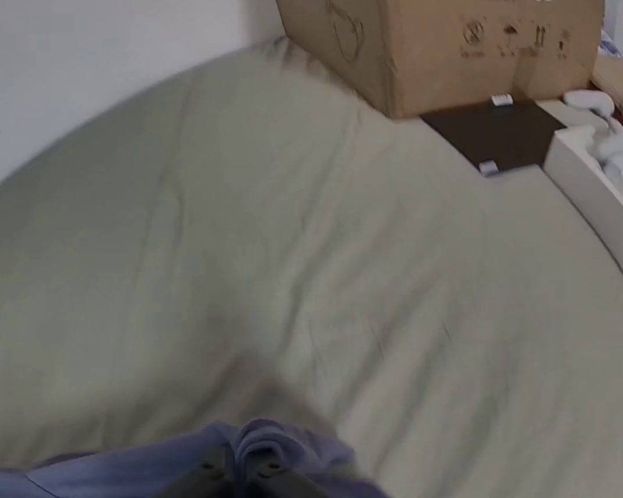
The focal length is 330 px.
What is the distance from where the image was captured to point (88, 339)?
0.336m

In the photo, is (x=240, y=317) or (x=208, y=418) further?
(x=240, y=317)

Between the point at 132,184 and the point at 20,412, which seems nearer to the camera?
the point at 20,412

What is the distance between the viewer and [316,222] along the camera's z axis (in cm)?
40.0

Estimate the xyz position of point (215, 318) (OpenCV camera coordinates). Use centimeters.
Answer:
(-10.1, 7.3, 33.5)

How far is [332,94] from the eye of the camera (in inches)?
23.56

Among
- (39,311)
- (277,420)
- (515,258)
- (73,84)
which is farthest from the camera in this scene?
(73,84)

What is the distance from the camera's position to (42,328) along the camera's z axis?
35.7cm

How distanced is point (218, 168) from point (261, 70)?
0.381 meters

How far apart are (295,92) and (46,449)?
71.6cm

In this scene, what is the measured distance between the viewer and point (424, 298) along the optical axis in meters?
0.324

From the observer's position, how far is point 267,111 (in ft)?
1.933

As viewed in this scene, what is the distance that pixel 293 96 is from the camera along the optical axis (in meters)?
0.613

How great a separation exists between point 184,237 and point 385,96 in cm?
40.1

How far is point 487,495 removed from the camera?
0.667 feet

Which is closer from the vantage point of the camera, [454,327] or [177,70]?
[454,327]

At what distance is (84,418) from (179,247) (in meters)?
0.246

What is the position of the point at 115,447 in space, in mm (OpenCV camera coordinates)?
(-195, 199, 250)

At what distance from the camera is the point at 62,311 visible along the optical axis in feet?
1.215

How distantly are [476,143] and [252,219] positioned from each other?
0.357 meters

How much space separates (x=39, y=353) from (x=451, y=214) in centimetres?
57.1

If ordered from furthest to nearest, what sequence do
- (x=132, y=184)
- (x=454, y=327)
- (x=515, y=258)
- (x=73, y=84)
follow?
(x=73, y=84)
(x=132, y=184)
(x=515, y=258)
(x=454, y=327)

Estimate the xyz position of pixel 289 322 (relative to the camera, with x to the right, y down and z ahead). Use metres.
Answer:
(-0.021, 0.073, 0.323)
